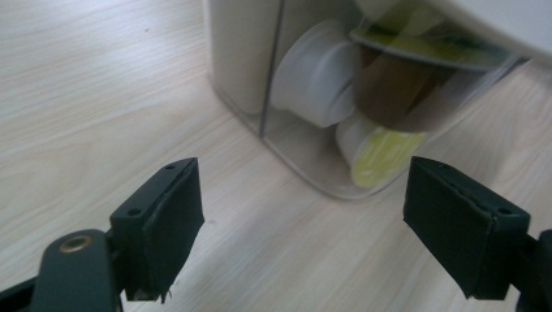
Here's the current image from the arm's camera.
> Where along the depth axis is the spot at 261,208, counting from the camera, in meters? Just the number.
0.154
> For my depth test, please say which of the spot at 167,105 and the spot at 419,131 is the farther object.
spot at 167,105
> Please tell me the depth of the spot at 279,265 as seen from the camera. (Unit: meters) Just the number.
0.140
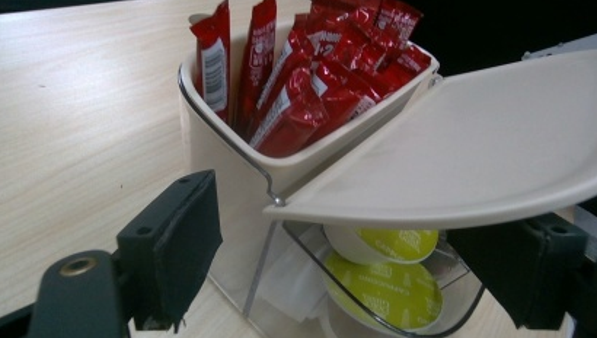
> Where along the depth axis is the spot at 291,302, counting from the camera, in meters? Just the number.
0.162
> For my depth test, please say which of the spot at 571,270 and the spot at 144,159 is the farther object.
spot at 144,159
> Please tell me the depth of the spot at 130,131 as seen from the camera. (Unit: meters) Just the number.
0.276
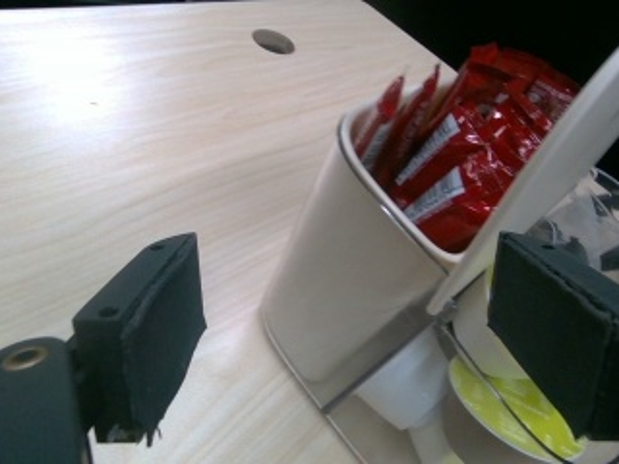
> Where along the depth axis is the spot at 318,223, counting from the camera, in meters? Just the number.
0.174
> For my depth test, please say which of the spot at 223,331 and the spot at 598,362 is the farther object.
spot at 223,331
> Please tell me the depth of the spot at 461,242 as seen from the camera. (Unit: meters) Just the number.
0.148
